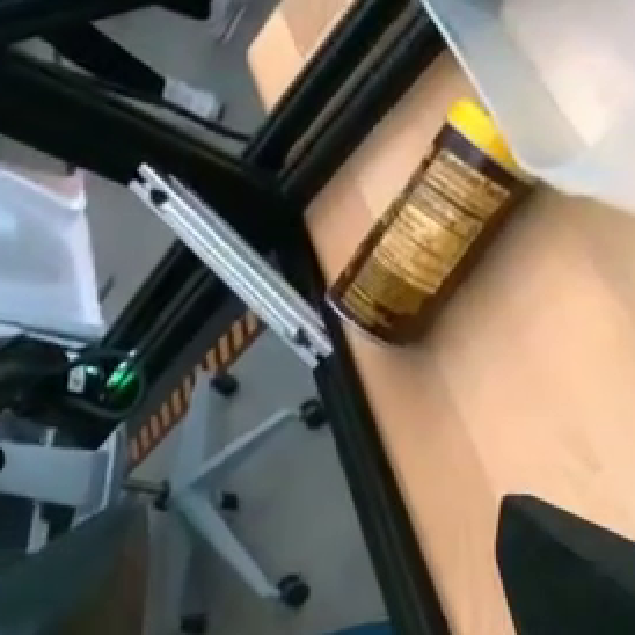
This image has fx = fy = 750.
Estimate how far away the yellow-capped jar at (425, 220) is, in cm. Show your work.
Actual size: about 4.5 cm
Edge pixels: (395, 200), (478, 255)
Size in pixels = sqrt((478 - 395)^2 + (255 - 200)^2) = 100 px
Distance = focal length * actual size / size in pixels = 750 * 4.5 / 100 = 33.8 cm
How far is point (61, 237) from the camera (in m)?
2.93
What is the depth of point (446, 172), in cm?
32.2
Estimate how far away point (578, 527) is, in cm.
9.4
